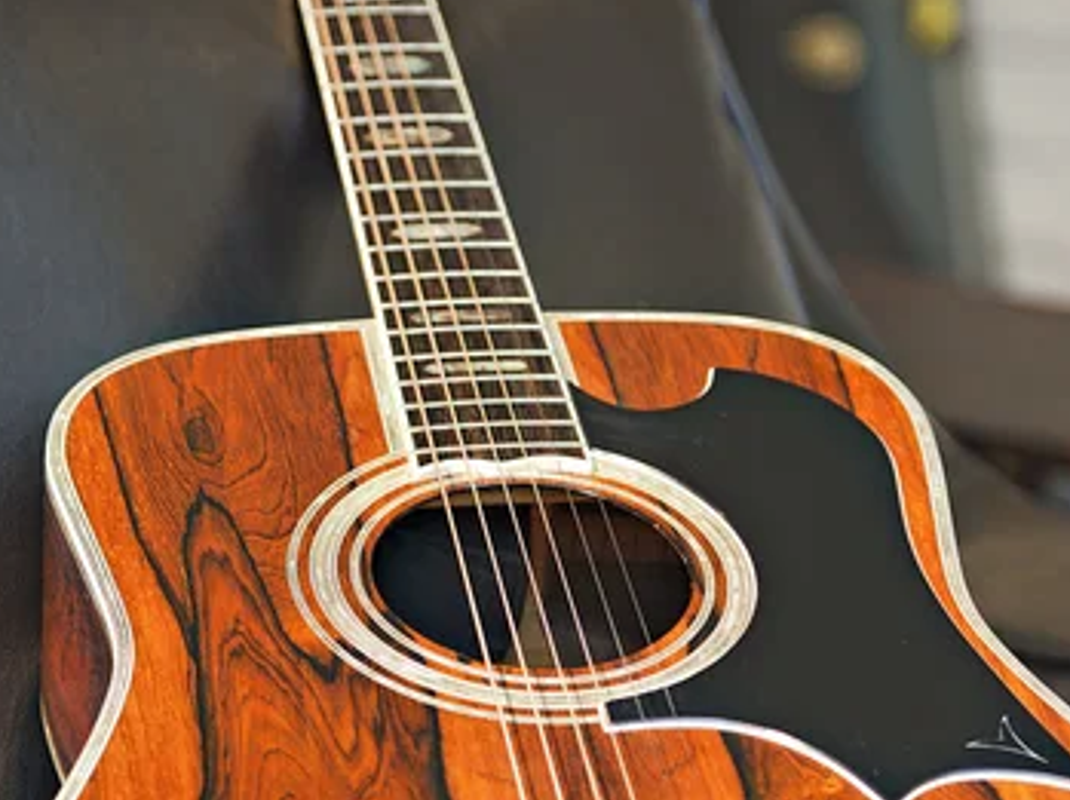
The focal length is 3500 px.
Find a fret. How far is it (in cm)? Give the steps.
Position in the image: (476, 403)
Edges: (406, 403), (568, 403)
Span in pixels = 568 − 406 = 162 px
Real span ≈ 5.2 cm
Depth = focal length × real span / span in pixels = 3500 × 5.2 / 162 = 112.3 cm
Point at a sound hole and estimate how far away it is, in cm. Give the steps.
Position in the image: (531, 577)
Edges: (372, 565), (694, 590)
Span in pixels = √((694 − 372)² + (590 − 565)²) = 323 px
Real span ≈ 10.2 cm
Depth = focal length × real span / span in pixels = 3500 × 10.2 / 323 = 110.5 cm
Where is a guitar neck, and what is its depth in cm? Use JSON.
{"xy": [412, 148], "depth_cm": 121.9}
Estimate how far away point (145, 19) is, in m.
1.203
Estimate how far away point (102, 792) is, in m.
0.978
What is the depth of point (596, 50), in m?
1.282
